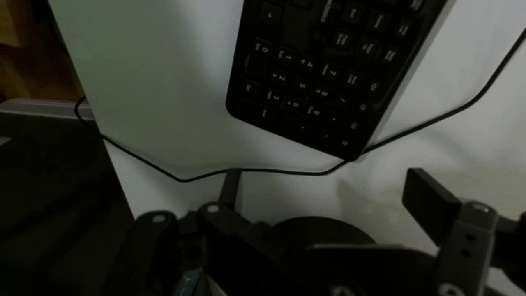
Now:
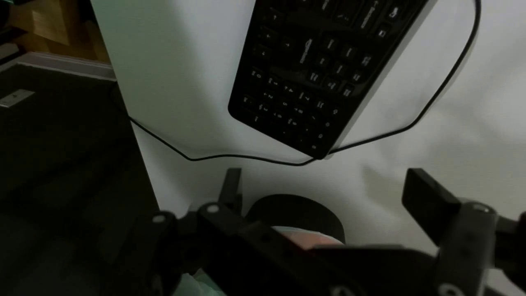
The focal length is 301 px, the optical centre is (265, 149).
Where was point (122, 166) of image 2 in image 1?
[106, 209]
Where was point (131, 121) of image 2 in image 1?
[105, 140]
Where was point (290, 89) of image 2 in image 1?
[309, 63]
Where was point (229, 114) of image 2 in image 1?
[228, 114]
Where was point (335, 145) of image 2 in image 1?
[372, 140]
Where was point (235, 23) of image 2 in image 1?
out of view
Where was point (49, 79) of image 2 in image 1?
[28, 124]
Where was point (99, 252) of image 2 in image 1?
out of view
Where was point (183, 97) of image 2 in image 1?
[168, 97]
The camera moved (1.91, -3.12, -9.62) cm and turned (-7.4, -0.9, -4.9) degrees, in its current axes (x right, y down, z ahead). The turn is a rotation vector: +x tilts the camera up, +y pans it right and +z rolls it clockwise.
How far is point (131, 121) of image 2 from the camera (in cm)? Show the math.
Match in image 1: (105, 140)
Lens distortion: small
With the camera's turn undone = (105, 140) rotated by (7.4, 0.9, 4.9) degrees = (112, 87)
Disparity in y = 87 - 121 = -34 px
Pixels from centre = 87 - 149 = -62 px
Depth = (focal length · move down - pixels from centre · move ahead) / disparity = (301 · (-3.12) - (-62) · (-9.62)) / (-34) = (-939.12 - 596.44) / (-34) = -1535.56 / (-34) = 45.2 cm
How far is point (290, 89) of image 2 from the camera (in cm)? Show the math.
Match in image 1: (309, 63)
Lens distortion: small
With the camera's turn undone = (309, 63) rotated by (7.4, 0.9, 4.9) degrees = (325, 23)
Disparity in y = 23 - 89 = -66 px
Pixels from centre = 23 - 149 = -126 px
Depth = (focal length · move down - pixels from centre · move ahead) / disparity = (301 · (-3.12) - (-126) · (-9.62)) / (-66) = (-939.12 - 1212.12) / (-66) = -2151.24 / (-66) = 32.6 cm
